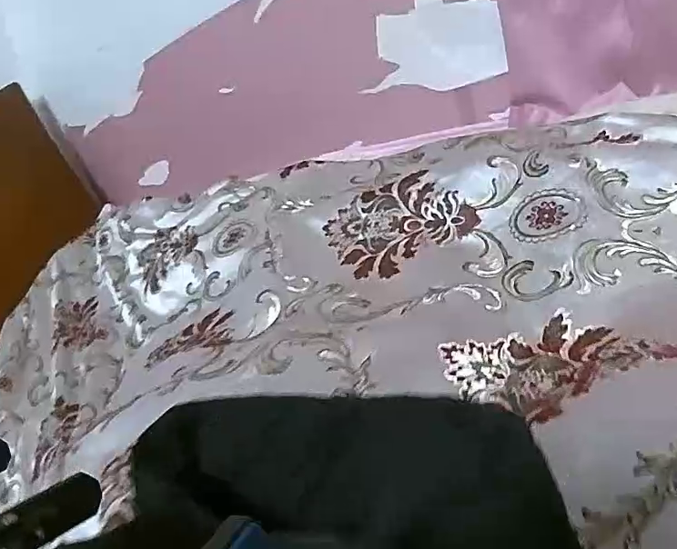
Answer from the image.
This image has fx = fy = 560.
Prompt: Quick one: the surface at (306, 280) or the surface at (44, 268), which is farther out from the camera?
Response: surface at (44, 268)

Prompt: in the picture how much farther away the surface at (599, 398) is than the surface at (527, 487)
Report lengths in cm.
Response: 10.8

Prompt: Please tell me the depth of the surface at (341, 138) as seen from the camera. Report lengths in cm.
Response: 99.4

